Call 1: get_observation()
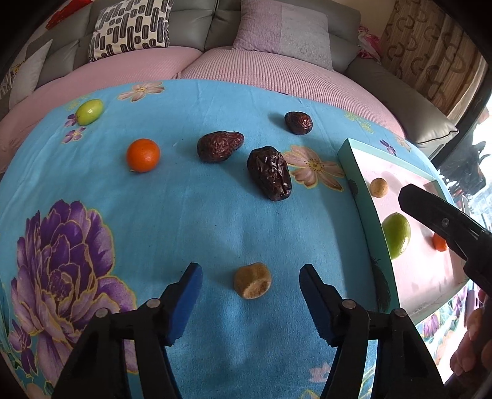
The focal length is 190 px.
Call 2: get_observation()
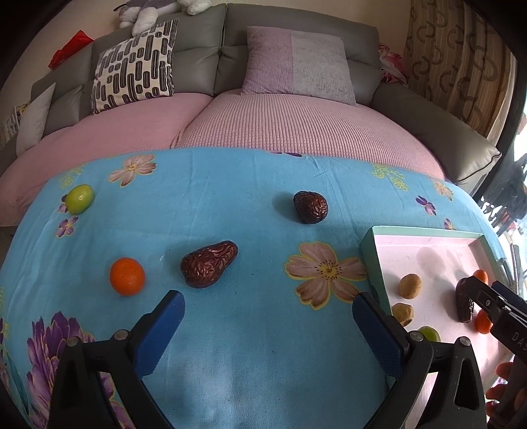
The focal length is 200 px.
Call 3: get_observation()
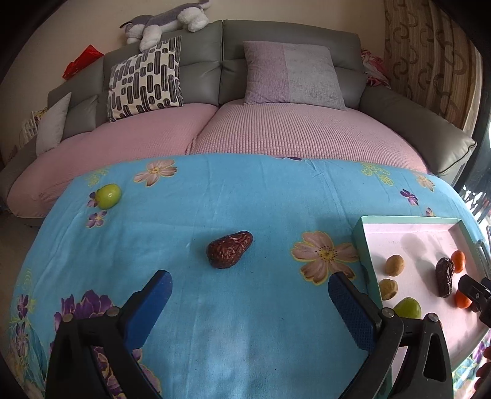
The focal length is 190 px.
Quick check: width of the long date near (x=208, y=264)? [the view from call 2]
About 2.9 cm.

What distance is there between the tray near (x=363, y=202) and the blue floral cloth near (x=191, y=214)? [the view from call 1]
About 17.0 cm.

